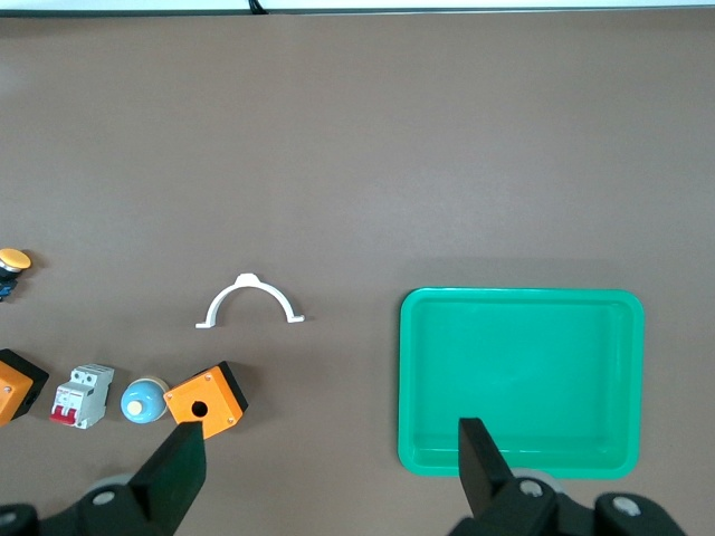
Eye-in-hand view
- I'm wondering how far the point at (625, 211) is from the green tray seen at (521, 380).
- My estimate is 11.0 inches.
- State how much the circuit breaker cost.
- I can't tell the price of the circuit breaker from a photo.
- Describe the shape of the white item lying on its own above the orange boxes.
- It is a thin arch with small flat feet at both ends and a bump at the top.
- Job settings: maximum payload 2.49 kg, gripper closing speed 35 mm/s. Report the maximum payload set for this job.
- 2.49 kg
- So how far away from us is the green tray seen at (521, 380) in this picture?
- Maybe 24.2 inches.
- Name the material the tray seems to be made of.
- Smooth plastic
- If I'm looking through this camera, how far away is the point at (436, 463)?
- The depth is 23.8 inches.
